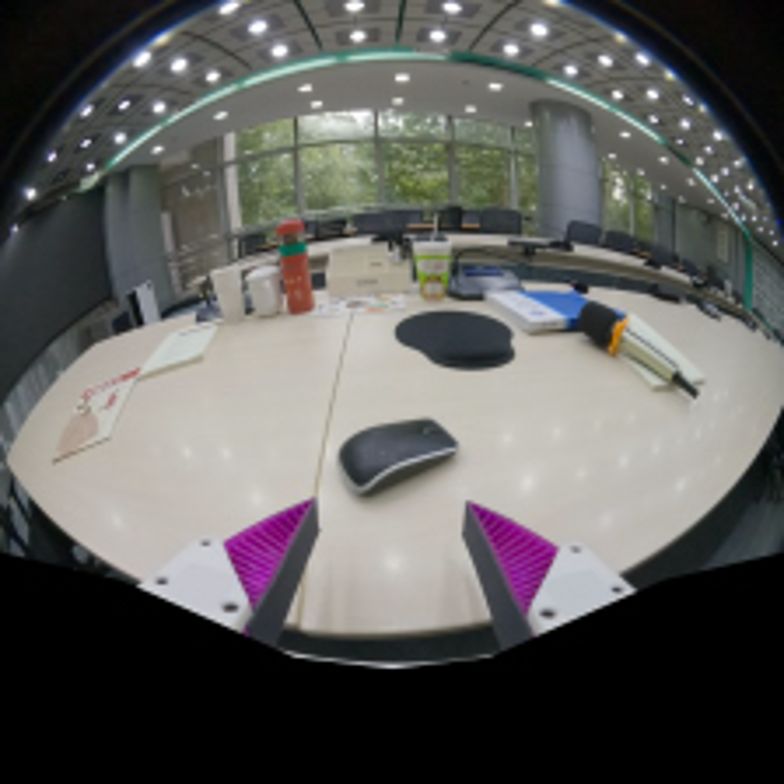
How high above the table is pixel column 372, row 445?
25 millimetres
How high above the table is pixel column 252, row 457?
0 millimetres
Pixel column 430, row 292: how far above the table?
29 millimetres
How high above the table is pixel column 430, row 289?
36 millimetres
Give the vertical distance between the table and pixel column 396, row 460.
24 millimetres
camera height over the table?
211 millimetres
